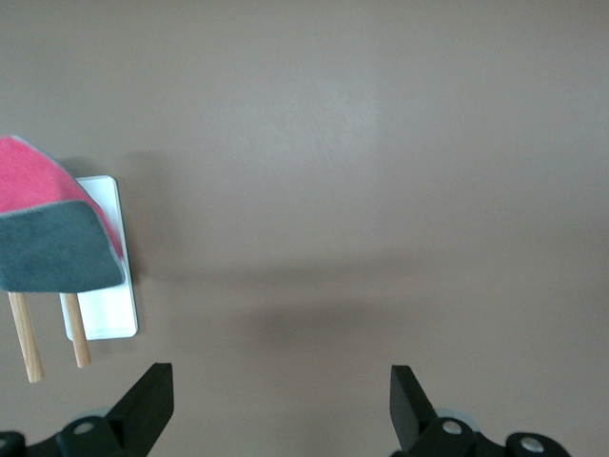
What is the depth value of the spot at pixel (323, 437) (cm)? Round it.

57

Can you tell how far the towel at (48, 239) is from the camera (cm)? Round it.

42

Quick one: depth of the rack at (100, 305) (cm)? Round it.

55

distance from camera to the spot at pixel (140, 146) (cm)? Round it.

52

